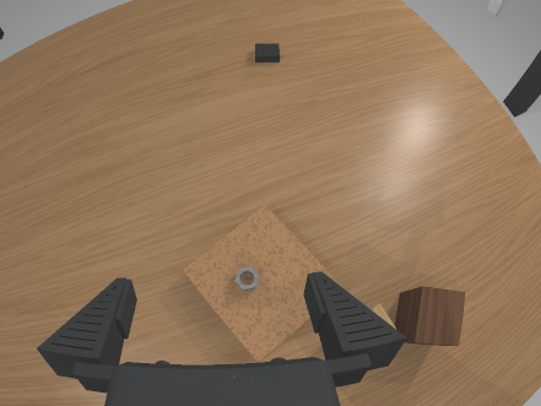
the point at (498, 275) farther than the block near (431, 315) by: 5.3cm
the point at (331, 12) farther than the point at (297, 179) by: 10.7cm
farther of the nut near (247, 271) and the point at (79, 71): The point at (79, 71)
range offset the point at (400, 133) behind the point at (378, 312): 10.1cm
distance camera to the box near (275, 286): 22.9cm
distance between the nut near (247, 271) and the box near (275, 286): 2.5cm
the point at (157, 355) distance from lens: 22.3cm
